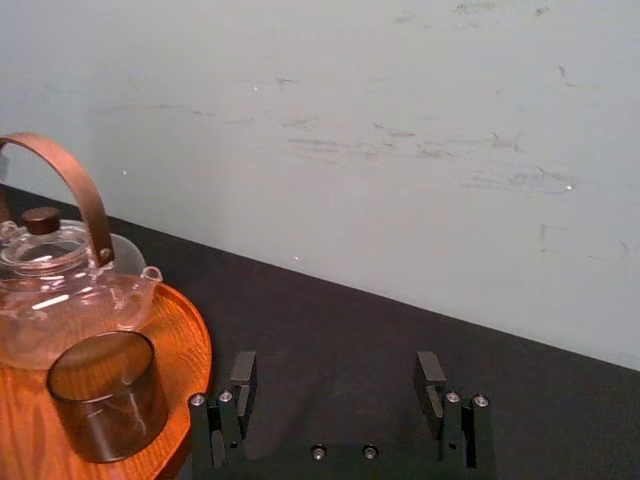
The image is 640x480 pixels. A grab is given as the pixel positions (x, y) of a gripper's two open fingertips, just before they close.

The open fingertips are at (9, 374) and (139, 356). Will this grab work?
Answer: No

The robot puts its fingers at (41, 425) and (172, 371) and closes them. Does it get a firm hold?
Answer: Yes

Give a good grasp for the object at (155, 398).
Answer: [[37, 424], [175, 370]]

